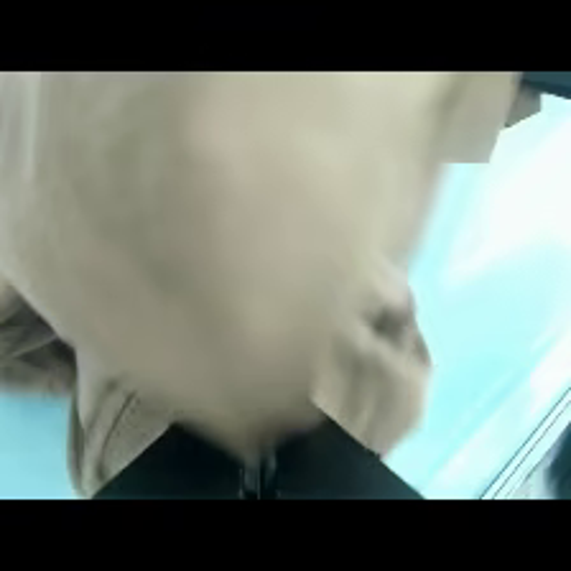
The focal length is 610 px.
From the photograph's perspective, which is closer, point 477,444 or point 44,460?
point 44,460

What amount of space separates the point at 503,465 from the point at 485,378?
0.083 meters

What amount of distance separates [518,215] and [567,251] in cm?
8.9

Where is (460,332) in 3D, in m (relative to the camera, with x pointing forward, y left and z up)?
(0.433, -0.137, -0.026)

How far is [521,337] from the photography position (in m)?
0.492

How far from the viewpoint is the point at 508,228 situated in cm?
46.4

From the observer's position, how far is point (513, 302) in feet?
1.569

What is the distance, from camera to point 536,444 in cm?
52.7

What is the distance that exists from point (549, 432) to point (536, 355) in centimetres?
8.1

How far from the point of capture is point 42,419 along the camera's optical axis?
0.237 m

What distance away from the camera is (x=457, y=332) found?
432 millimetres

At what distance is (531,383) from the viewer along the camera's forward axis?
1.676ft

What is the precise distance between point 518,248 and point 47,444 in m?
0.380

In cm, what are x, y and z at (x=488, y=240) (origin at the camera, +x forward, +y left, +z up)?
(44.7, -16.2, 4.0)

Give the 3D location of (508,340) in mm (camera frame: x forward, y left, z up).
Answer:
(479, -189, -35)

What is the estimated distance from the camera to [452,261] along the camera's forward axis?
1.372 ft

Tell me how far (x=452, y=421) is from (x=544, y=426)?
14.6 centimetres

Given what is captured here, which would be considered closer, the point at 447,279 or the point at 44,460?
the point at 44,460

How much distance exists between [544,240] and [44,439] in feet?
1.381

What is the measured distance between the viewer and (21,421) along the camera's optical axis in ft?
0.763
